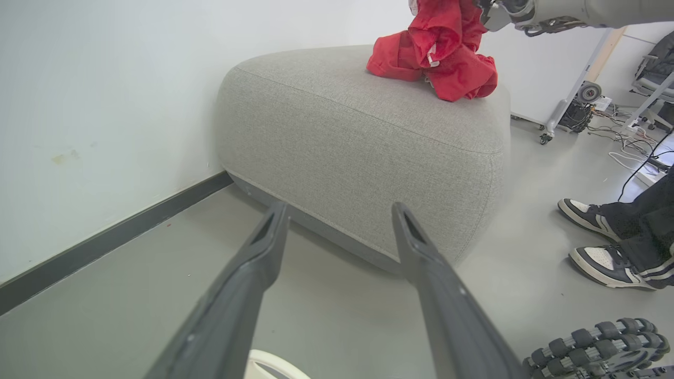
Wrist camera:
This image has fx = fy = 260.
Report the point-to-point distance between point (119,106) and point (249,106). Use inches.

Roughly 8.2 inches.

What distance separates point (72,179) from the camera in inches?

Roughly 15.2 inches.

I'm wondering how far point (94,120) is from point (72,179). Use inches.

Roughly 4.0 inches.

